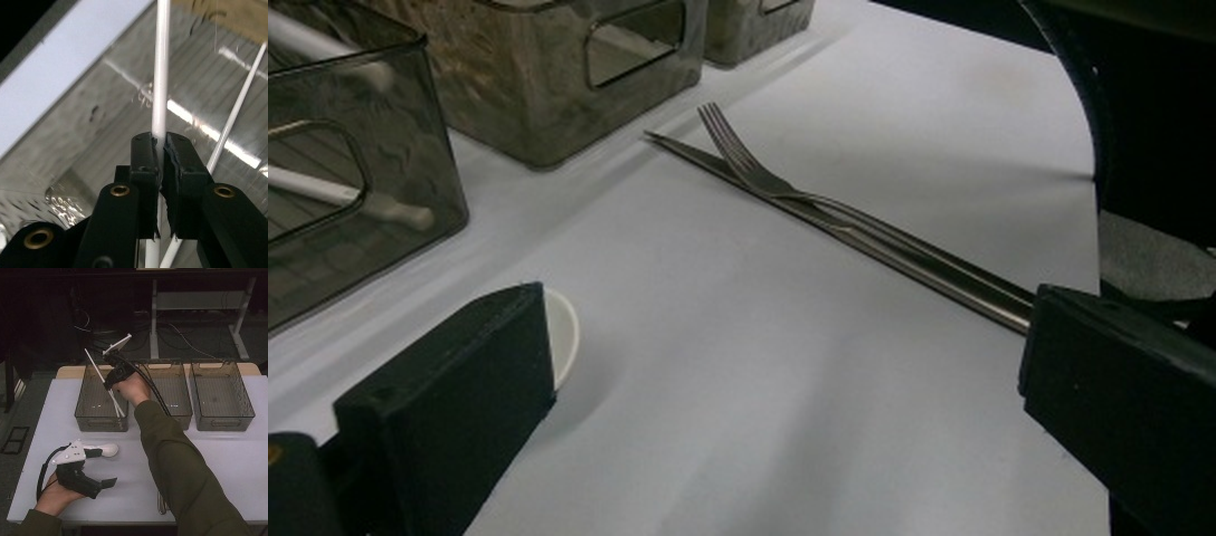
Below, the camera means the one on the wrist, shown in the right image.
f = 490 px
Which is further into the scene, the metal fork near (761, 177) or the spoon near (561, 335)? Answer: That's the metal fork.
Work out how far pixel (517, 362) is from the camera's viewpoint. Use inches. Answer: Looks like 3in.
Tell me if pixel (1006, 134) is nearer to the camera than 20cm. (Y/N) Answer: N
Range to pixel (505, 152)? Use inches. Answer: I'd estimate 9in.
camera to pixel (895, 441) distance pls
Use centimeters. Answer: 17cm or so.
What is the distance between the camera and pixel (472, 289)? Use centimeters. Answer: 19cm.
